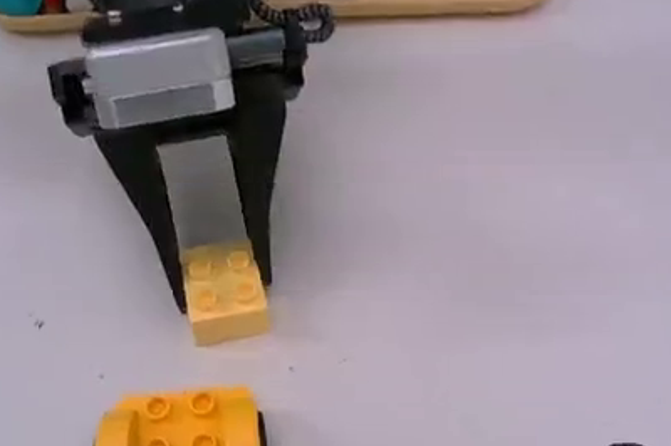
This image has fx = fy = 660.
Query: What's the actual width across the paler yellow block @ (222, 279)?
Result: About 0.031 metres
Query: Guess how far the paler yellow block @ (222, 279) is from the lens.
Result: About 0.279 metres
